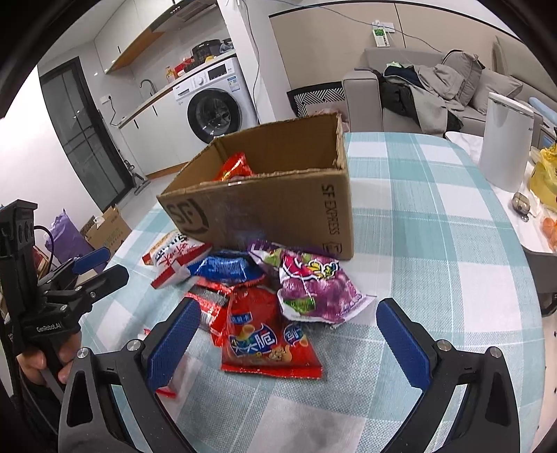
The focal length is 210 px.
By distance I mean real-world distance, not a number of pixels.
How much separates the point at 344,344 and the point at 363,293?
0.152ft

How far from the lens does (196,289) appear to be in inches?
7.46

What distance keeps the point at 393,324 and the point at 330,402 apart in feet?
0.281

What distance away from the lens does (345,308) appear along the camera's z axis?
0.149m

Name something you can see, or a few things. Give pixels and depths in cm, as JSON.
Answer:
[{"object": "floor", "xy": [152, 190], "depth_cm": 193.1}, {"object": "red snack bag", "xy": [235, 167], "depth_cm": 26.2}, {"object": "blue pack", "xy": [226, 268], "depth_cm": 17.9}, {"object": "purple bag", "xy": [313, 286], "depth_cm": 14.1}, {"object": "white-and-red noodle-stick bag", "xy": [178, 256], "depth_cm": 21.5}, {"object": "open cardboard SF box", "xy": [279, 213], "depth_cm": 17.1}]

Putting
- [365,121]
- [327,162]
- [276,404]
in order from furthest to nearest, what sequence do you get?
[365,121], [327,162], [276,404]

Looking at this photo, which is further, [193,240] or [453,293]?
[193,240]

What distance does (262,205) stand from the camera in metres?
0.169

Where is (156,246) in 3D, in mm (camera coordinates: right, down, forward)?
(-166, 8, 233)

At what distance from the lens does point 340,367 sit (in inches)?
5.33

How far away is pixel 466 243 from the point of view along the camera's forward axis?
0.171 meters

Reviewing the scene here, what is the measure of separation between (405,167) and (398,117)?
953 millimetres

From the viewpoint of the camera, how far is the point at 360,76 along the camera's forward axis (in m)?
0.889

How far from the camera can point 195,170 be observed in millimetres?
252

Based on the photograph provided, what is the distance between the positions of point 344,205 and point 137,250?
36.9 centimetres

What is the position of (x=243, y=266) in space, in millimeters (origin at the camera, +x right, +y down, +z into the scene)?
(-37, 21, 174)

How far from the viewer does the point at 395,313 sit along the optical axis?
86 millimetres

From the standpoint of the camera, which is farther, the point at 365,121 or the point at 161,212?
the point at 365,121
